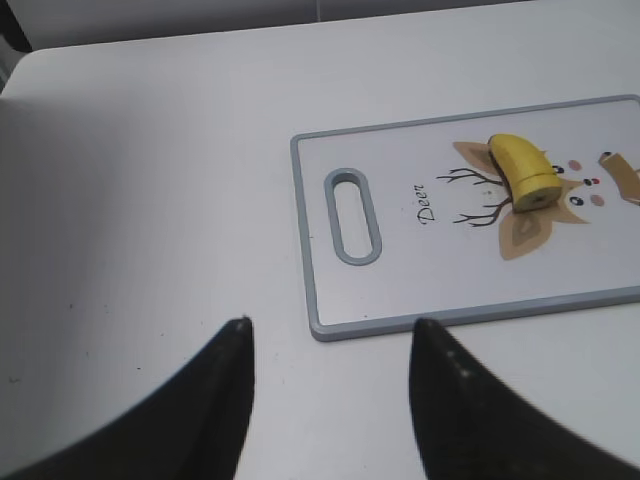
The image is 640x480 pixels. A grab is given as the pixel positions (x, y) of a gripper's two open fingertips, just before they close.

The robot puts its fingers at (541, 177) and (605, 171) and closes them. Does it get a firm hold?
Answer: No

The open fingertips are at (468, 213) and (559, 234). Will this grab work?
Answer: No

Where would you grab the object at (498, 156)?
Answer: [[480, 180], [558, 168]]

